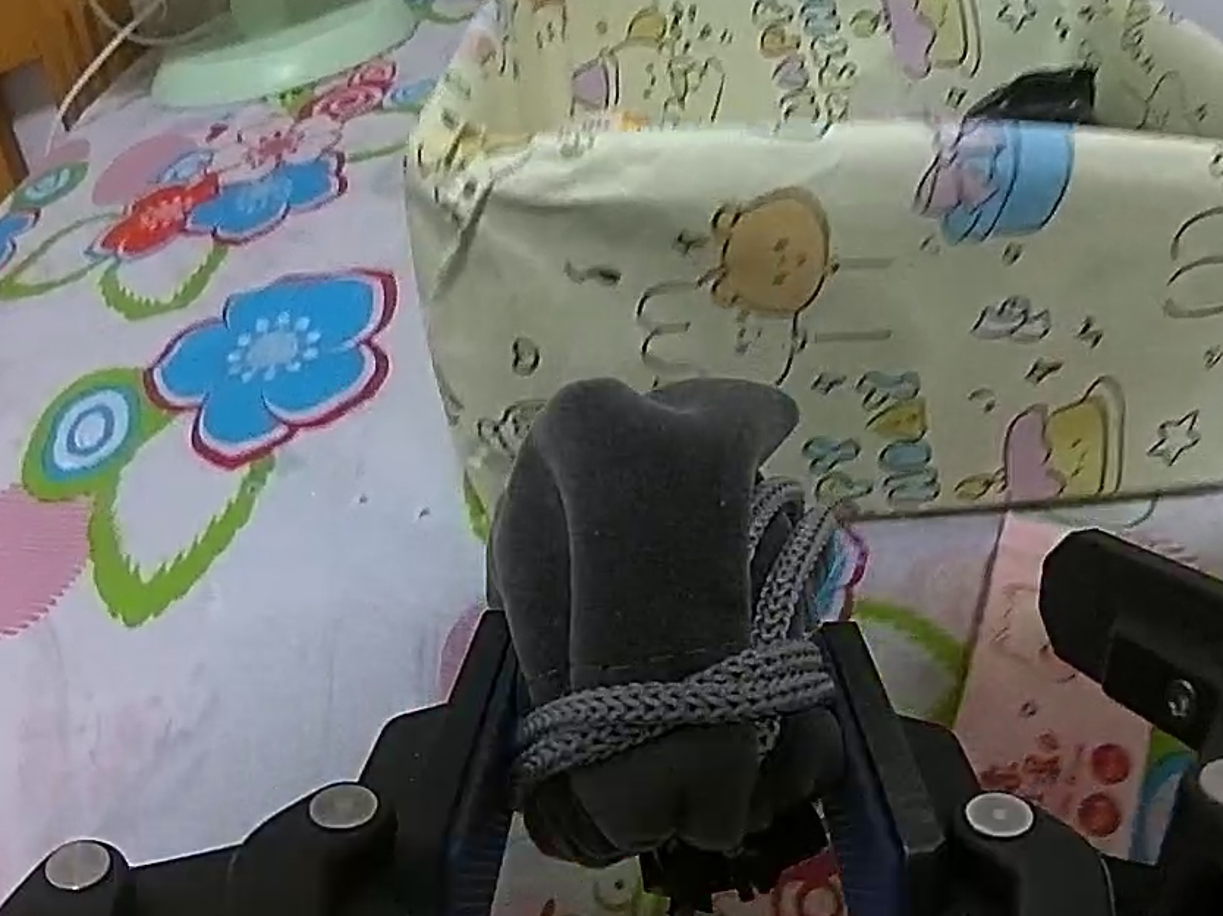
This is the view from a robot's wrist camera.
Given the soft grey cloth pouch and the pale yellow cartoon-print fabric box at column 672, row 159, the object that is smaller in reality is the soft grey cloth pouch.
the depth move for the soft grey cloth pouch to reach the pale yellow cartoon-print fabric box at column 672, row 159, relative to the camera, is farther
Vertical direction in the photo, the pale yellow cartoon-print fabric box at column 672, row 159 to the soft grey cloth pouch: down.
